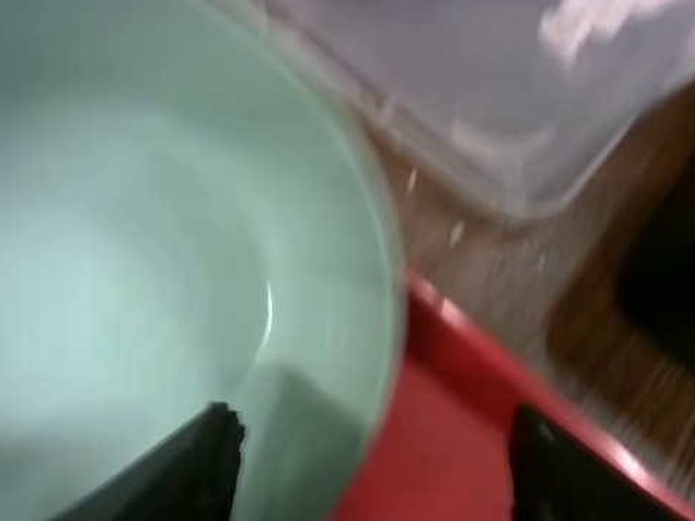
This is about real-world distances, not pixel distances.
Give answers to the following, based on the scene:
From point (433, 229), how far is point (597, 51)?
114 millimetres

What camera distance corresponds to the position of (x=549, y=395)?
0.421 feet

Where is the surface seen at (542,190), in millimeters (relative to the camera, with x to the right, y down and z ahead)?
(70, -25, 164)

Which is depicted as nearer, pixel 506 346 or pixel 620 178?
pixel 506 346

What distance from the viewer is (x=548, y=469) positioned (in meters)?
0.072

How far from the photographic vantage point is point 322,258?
122 mm

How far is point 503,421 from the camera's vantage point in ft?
0.441

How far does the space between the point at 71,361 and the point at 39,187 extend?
45 millimetres

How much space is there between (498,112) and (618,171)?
0.056 m

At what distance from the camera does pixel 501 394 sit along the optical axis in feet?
0.431

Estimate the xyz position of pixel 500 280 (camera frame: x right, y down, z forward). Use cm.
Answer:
(5.2, 0.7, 15.7)

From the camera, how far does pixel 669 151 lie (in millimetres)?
189

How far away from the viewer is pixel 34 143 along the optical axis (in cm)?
12.3

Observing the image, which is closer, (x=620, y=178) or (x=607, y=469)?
(x=607, y=469)

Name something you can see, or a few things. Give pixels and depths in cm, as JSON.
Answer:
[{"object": "light-green bowl", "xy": [87, 261], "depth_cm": 12.5}]

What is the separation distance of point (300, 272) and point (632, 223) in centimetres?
13.2

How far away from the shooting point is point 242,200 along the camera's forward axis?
0.417ft

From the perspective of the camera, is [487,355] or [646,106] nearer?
[487,355]
